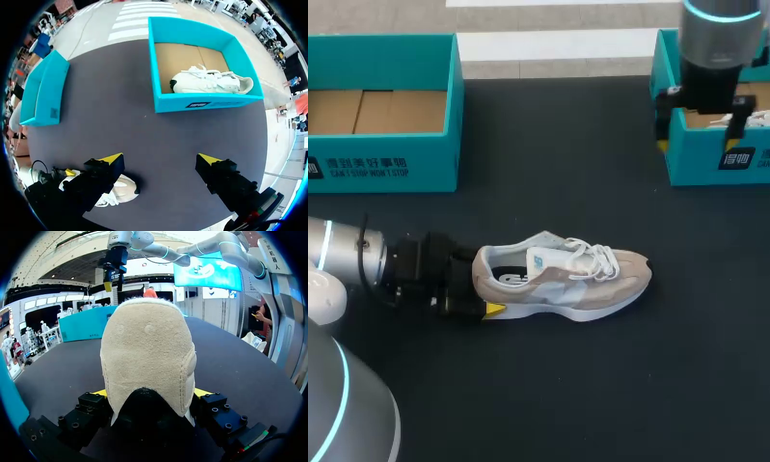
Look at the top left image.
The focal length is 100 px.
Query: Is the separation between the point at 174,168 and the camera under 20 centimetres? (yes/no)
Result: no
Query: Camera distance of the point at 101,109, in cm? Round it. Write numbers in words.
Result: twenty-nine centimetres
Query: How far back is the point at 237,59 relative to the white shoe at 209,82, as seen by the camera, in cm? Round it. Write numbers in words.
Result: five centimetres
